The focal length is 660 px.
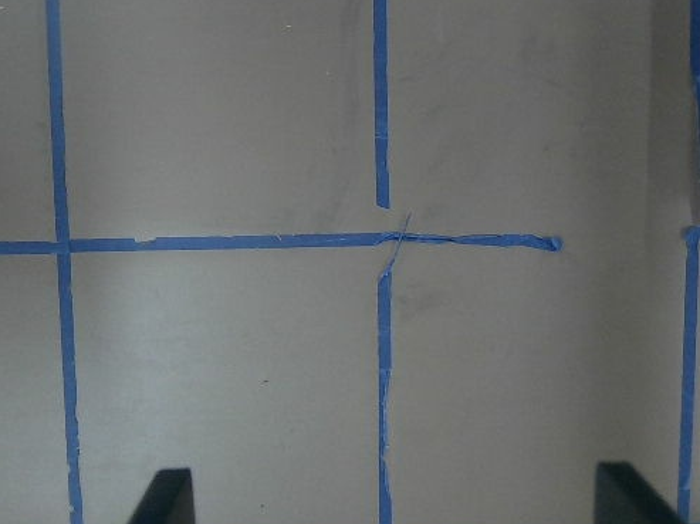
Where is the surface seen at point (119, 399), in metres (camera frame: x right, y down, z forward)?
(-0.180, 0.108, 0.517)

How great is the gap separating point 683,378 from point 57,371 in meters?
0.49

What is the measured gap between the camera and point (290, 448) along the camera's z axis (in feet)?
1.72

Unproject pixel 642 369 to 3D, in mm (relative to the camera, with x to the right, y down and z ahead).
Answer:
(230, 85, 525)

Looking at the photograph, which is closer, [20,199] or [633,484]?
[633,484]

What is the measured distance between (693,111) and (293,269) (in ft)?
1.07

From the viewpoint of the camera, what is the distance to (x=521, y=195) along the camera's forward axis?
50.5cm

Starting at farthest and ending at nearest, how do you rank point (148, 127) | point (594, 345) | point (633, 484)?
point (594, 345) > point (148, 127) > point (633, 484)

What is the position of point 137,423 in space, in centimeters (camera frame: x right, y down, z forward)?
(-16.8, 12.7, 52.0)

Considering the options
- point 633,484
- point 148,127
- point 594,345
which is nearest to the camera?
point 633,484

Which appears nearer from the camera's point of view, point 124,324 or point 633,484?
point 633,484

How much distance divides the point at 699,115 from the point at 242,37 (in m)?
0.35

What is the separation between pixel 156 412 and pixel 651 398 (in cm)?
39.0

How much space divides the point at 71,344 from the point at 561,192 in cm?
39.5

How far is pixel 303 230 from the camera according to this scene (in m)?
0.50

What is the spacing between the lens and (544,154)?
0.50 metres

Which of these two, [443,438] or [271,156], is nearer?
[271,156]

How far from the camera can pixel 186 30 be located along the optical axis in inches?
18.96

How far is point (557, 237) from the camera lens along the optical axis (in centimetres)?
50.9

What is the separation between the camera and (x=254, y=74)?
0.49 meters

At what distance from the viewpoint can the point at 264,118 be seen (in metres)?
0.49

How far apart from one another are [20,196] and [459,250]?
33.6cm

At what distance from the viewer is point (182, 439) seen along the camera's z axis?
0.52 meters
